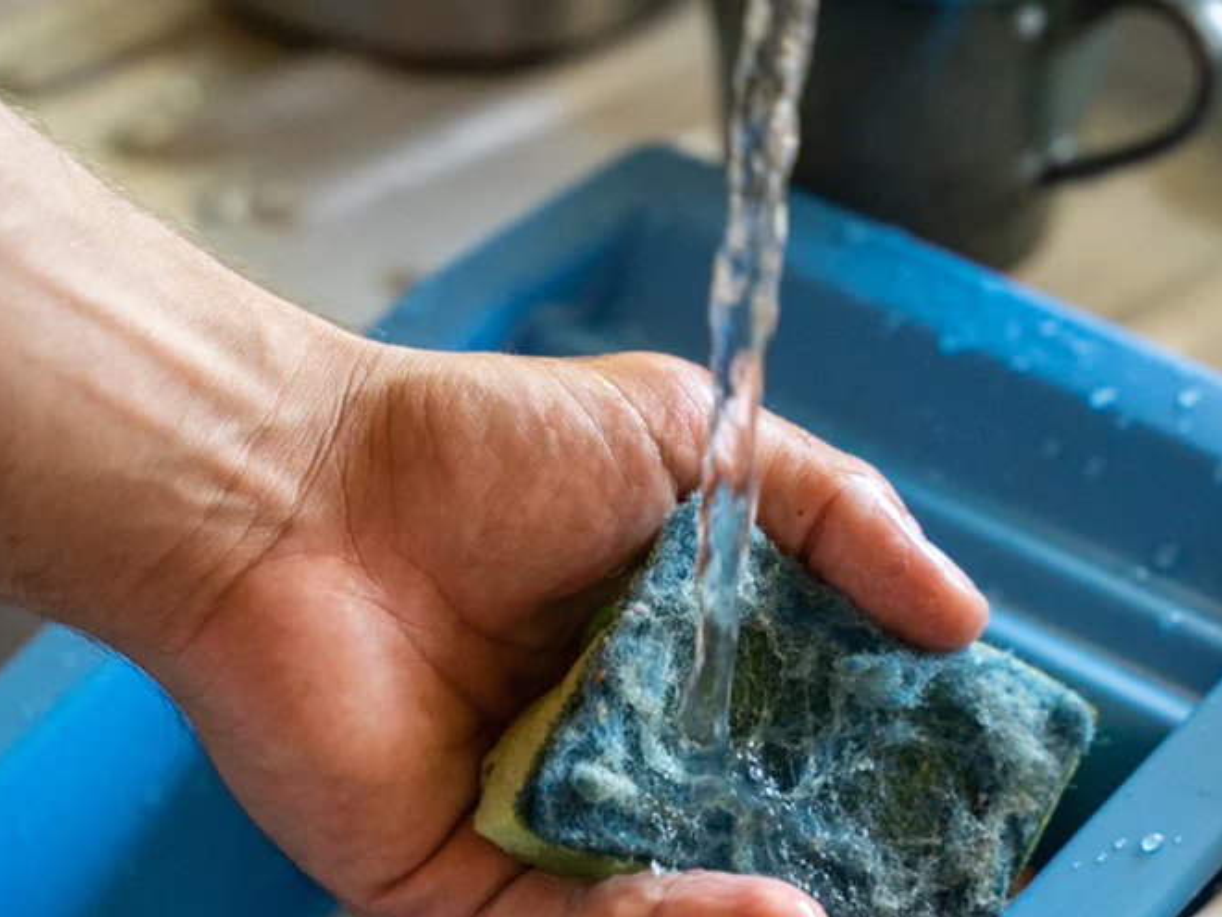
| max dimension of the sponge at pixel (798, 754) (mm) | 95 |
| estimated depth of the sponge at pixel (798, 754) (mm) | 443 |
